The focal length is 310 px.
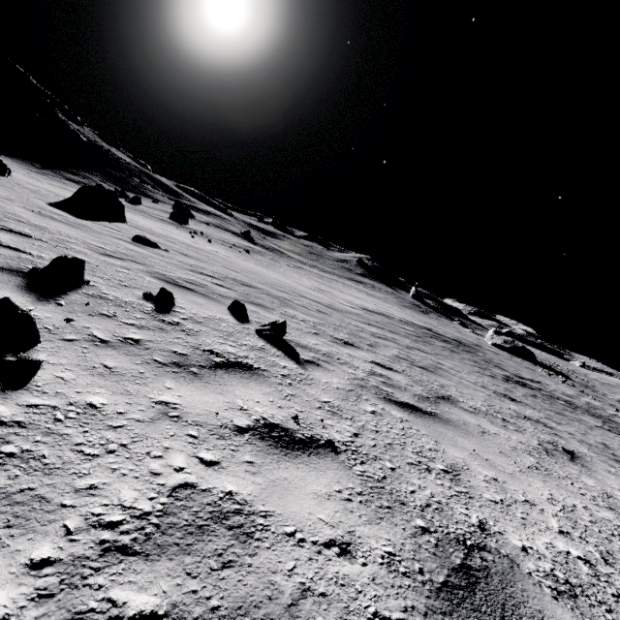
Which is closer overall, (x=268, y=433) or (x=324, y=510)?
(x=324, y=510)

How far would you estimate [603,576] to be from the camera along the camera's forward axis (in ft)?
6.24

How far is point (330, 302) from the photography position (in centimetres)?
1546

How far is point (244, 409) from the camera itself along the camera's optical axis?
215cm

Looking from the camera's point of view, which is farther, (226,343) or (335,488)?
(226,343)

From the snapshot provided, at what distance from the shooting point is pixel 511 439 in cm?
444

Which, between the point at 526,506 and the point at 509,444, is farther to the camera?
the point at 509,444

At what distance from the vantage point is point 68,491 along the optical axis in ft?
3.51

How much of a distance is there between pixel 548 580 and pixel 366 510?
3.46ft

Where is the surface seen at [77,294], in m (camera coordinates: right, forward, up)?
(-2.22, 2.97, 0.14)

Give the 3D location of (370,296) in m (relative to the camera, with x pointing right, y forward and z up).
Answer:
(6.87, 35.19, 1.48)

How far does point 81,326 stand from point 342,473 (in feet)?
7.10

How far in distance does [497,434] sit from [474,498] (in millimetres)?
2623

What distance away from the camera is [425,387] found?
5.48 metres

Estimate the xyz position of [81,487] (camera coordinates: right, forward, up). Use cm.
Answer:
(-81, 110, -63)

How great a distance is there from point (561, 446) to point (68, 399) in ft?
23.2

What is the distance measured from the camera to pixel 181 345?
280 centimetres

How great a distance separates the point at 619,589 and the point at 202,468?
2.54 meters

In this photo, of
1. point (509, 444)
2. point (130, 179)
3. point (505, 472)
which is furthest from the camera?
point (130, 179)

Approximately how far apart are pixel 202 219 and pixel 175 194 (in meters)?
22.2

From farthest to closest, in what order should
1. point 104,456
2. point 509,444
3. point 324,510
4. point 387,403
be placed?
point 509,444 → point 387,403 → point 324,510 → point 104,456

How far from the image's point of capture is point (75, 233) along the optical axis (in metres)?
6.15

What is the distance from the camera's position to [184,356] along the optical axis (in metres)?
2.61
